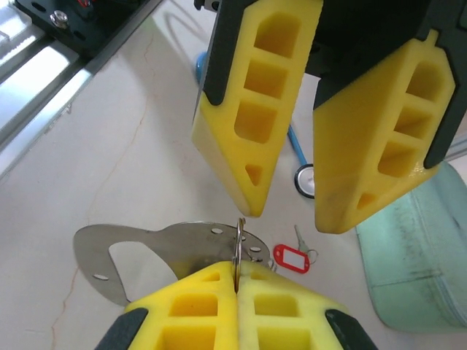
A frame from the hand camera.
Prompt: How do I get the blue stethoscope at <303, 179> to the location of the red tag at <289, 258>? Answer in camera directions: left/right, up/down, forward/back. (Unit: inches)
Response: 1.2 in left, 3.2 in down and 2.4 in back

Prompt: width of the red tag more than 2.1 in?
Response: no

